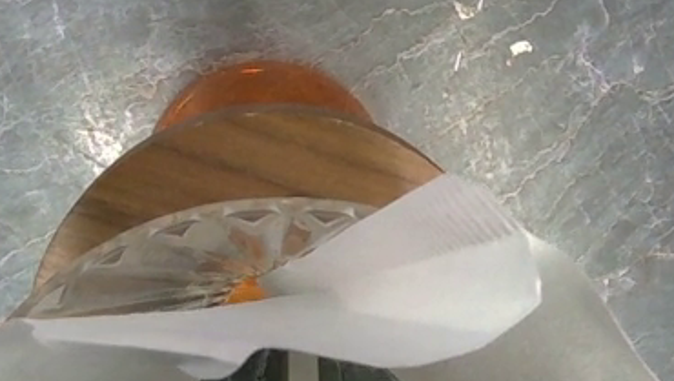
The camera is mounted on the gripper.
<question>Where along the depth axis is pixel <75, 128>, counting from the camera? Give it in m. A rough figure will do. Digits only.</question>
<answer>0.28</answer>
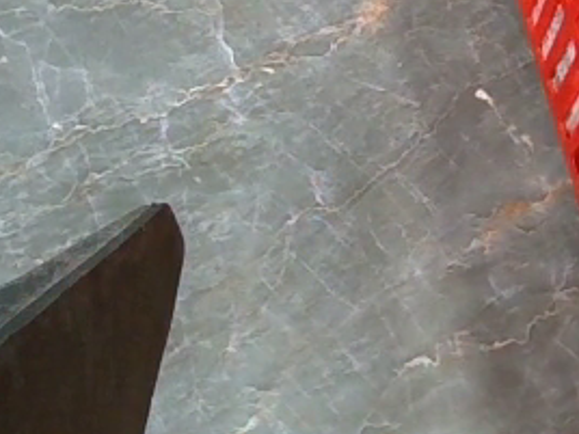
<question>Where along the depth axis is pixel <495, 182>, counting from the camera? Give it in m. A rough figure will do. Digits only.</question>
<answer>0.36</answer>
